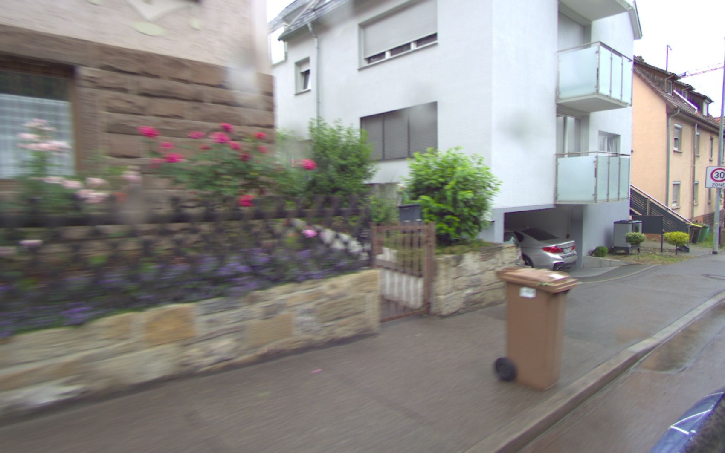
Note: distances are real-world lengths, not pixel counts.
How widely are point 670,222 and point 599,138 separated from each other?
6205 mm

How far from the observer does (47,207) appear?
2.95 m

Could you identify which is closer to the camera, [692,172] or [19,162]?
[19,162]

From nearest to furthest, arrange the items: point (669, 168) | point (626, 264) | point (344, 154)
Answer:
point (344, 154) → point (626, 264) → point (669, 168)

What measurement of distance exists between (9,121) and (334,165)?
15.9 feet

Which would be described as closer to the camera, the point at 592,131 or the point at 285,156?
the point at 285,156

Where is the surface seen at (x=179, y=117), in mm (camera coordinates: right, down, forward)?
(-2205, -1265, 4977)

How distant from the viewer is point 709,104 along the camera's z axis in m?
29.6

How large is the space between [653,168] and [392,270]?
67.7ft

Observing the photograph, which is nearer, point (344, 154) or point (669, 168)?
point (344, 154)

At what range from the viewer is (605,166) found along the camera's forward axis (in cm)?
1167

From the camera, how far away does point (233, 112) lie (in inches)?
215

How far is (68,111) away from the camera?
4365mm

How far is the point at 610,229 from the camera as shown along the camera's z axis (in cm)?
1536

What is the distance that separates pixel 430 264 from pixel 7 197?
4354 millimetres

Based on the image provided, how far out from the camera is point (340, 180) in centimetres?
795

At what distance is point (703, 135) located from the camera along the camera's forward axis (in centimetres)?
2639

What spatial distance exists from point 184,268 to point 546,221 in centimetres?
1420

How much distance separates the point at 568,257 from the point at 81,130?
1242 centimetres

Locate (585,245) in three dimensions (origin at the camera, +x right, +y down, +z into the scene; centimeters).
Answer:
(712, 57, 1390)

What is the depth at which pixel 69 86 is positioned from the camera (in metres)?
4.33

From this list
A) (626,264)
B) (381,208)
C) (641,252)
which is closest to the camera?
(381,208)

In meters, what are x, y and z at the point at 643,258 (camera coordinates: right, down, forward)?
(8.56, 0.94, 13.34)
